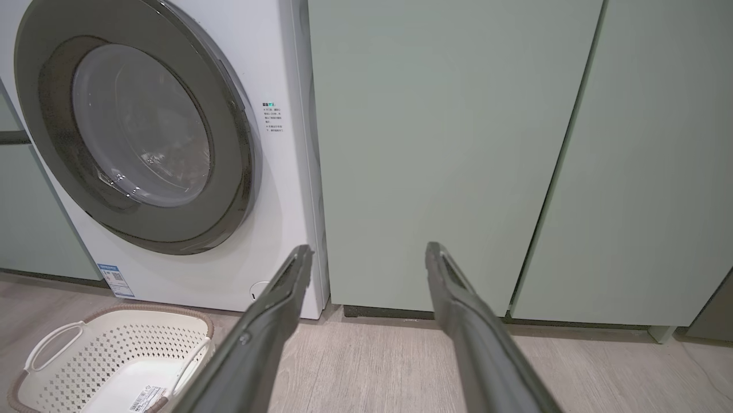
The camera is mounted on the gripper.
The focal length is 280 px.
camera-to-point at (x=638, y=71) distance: 39.7 cm
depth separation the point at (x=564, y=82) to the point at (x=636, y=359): 20.9 cm
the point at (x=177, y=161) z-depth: 56.6 cm
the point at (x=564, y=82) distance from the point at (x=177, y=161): 71.8 cm
